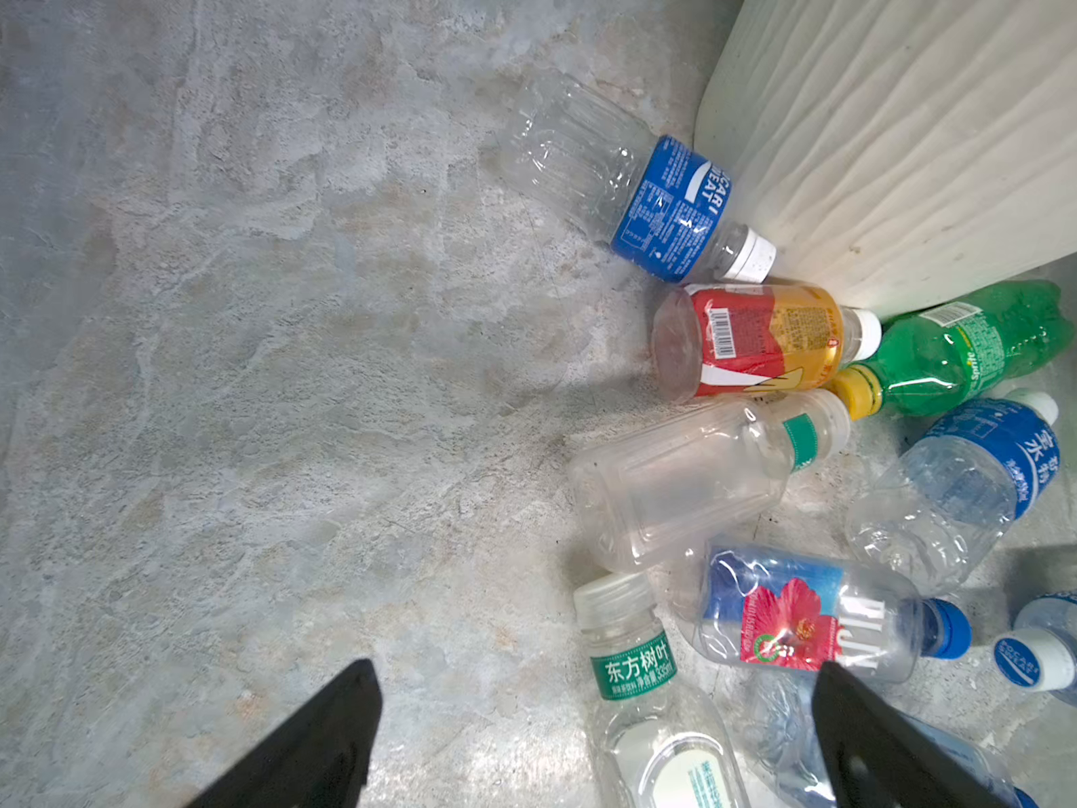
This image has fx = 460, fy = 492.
<question>Suppose each object is pasted where the other one was. Is the yellow-capped green bottle at (973, 343) now to the left or right of the white-capped bottle at (661, 744)?</question>
<answer>Left</answer>
<question>Which side edge, right or left, would the yellow-capped green bottle at (973, 343) leave the frame through if it took the shortest horizontal path out?</question>
<answer>Right</answer>
